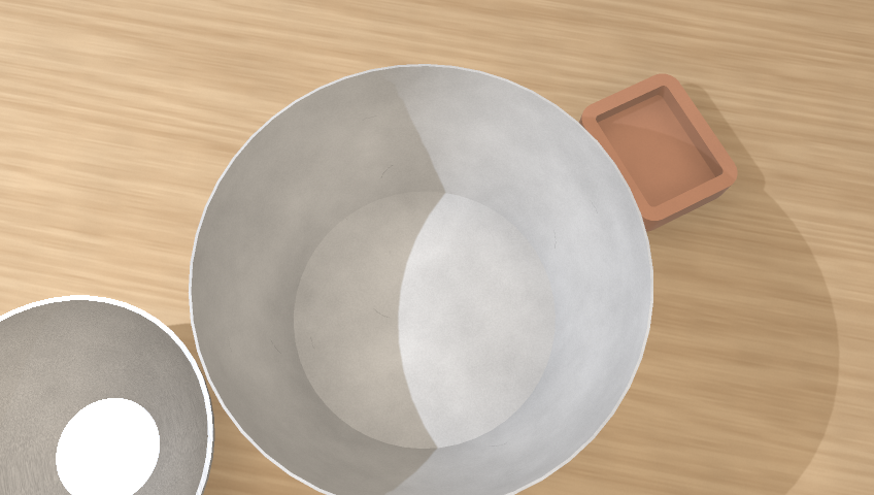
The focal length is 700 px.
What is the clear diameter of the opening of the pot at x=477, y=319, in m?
0.189

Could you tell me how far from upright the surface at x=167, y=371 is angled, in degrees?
43

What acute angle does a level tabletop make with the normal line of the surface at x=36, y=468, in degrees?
53

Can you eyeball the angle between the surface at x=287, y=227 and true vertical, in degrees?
21

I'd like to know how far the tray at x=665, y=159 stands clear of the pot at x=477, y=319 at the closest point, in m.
0.045

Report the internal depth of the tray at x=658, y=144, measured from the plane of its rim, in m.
0.011

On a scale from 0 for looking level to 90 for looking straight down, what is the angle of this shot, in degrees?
72

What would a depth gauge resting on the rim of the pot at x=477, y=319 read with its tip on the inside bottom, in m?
0.089

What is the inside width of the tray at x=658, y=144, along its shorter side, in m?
0.047

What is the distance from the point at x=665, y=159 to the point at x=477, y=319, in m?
0.142

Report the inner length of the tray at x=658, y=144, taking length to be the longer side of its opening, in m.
0.061

